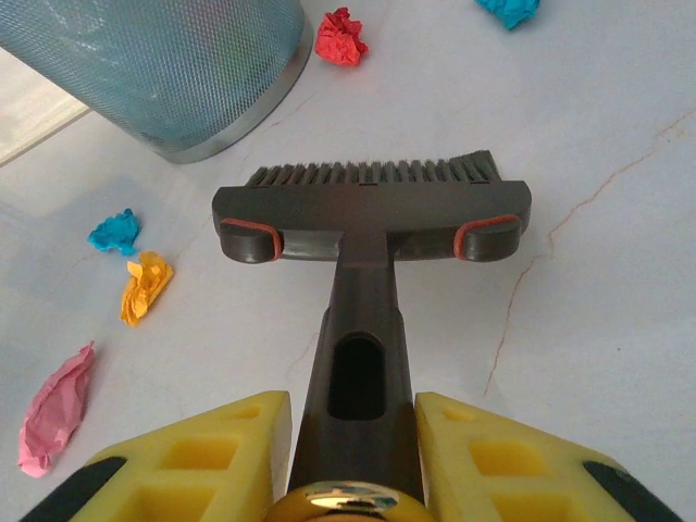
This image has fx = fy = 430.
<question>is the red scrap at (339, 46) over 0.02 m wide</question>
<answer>Yes</answer>
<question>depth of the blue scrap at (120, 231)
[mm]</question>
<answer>395 mm</answer>
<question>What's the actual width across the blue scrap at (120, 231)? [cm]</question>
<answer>4.1 cm</answer>
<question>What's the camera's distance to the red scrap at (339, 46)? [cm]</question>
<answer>34.7 cm</answer>
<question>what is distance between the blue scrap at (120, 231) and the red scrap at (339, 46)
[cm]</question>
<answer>25.7 cm</answer>
